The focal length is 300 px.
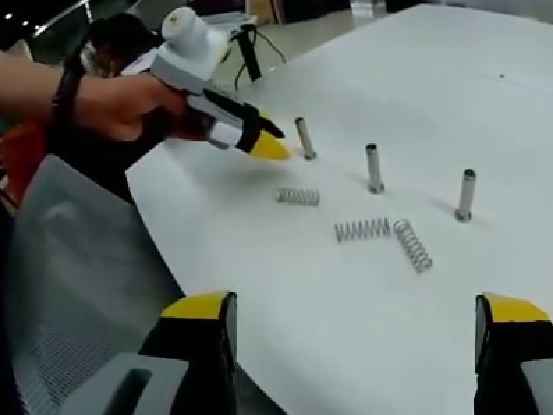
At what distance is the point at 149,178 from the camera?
0.495 m

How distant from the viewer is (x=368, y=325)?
21.6 cm

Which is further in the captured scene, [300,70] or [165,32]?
[300,70]

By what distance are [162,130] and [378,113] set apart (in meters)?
0.305

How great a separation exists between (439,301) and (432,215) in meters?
0.093

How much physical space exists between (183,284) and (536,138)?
47.0cm

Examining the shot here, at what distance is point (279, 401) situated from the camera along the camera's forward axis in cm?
19.8

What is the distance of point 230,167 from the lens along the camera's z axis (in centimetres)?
42.9

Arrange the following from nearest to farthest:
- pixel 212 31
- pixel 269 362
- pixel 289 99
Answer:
pixel 269 362 → pixel 212 31 → pixel 289 99

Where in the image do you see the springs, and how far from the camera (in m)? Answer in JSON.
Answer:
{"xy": [364, 231], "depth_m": 0.277}

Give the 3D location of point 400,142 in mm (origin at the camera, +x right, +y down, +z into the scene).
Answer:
(157, -82, 346)

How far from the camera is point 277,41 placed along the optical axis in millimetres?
3702

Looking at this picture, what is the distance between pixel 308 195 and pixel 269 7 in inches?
206.07

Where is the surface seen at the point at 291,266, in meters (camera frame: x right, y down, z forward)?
(0.013, 0.057, 0.281)

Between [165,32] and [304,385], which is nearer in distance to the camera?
[304,385]

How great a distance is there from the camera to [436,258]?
9.02 inches

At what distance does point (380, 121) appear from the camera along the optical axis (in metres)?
0.390

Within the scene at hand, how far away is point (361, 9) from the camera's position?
4.046m
